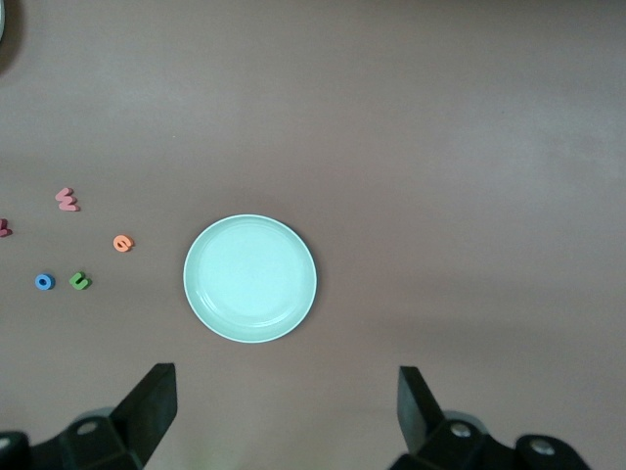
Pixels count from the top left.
Input: Along the viewing direction, how far away is the surface at (209, 348)?
Output: ~24 in
Input: Along the viewing direction, how far away is the surface at (46, 199)?
Output: ~23 in
Input: Along the viewing direction, how far away is the surface at (32, 133)?
Output: ~22 in
Input: Along the viewing direction, how far away is the surface at (369, 216)?
Output: ~22 in
Input: Along the viewing direction, how far away is the surface at (171, 405)?
Output: ~6 in
Input: Along the viewing direction, how far away is the surface at (334, 414)?
Output: ~25 in
